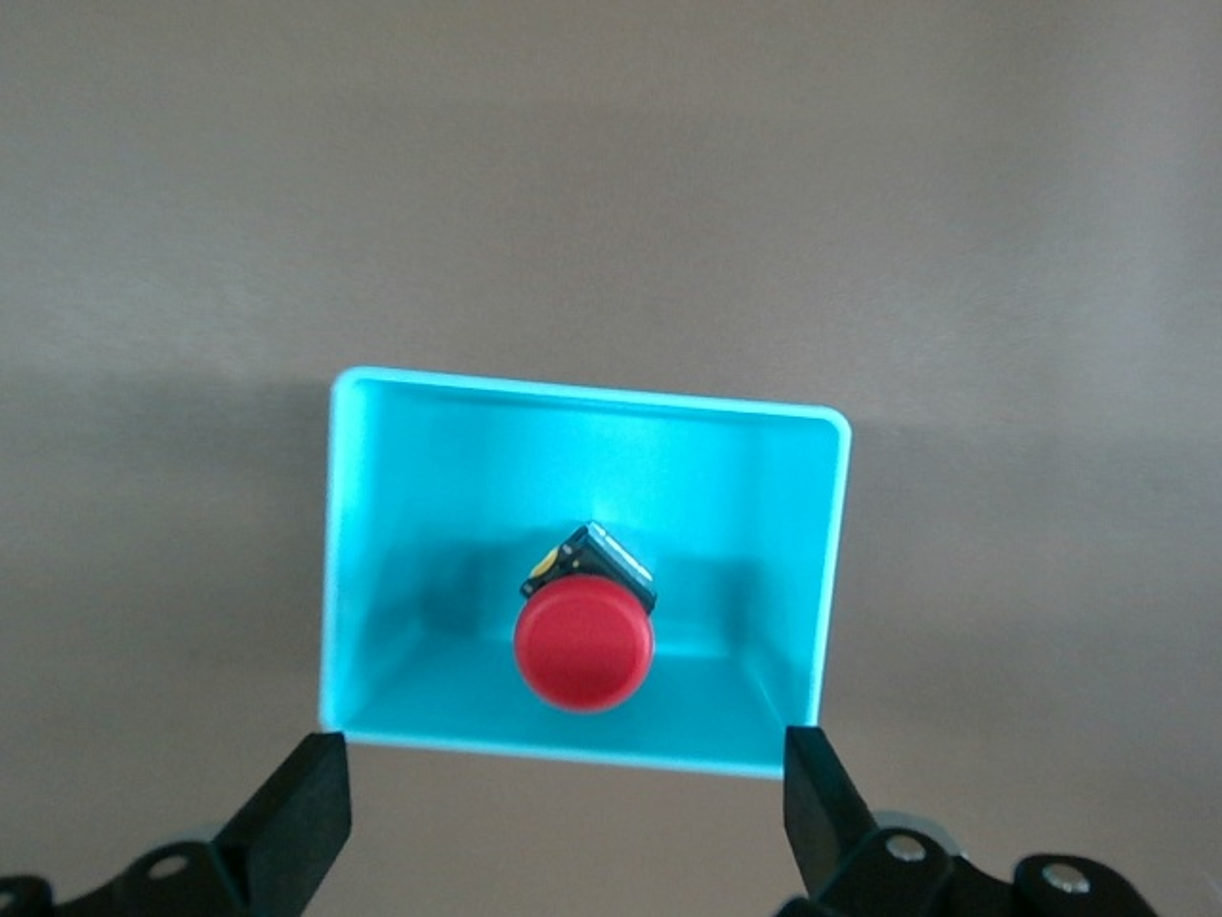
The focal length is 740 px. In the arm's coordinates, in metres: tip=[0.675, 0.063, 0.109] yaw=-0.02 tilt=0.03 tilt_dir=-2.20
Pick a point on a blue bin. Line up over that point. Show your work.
Blue bin: pixel (373, 575)
Going straight down, the gripper lands at: (581, 679)
Error right in the picture ~ -0.068 m
Error up in the picture ~ 0.022 m
Picture right, in the arm's axes = (cos(yaw), sin(yaw)) = (cos(-0.02), sin(-0.02)) = (1.000, -0.020)
Picture up, in the arm's axes = (-sin(yaw), cos(yaw)) = (0.020, 1.000)
Move = error right * picture right + error up * picture up = -0.068 * (1.000, -0.020) + 0.022 * (0.020, 1.000) = (-0.068, 0.023) m
Target = tip + move = (0.675, 0.063) + (-0.068, 0.023) = (0.607, 0.086) m
Distance to move = sqrt((-0.068)**2 + 0.023**2) = 0.072 m
Lined up already (within 0.02 m)? 0.072 >= 0.02, so no
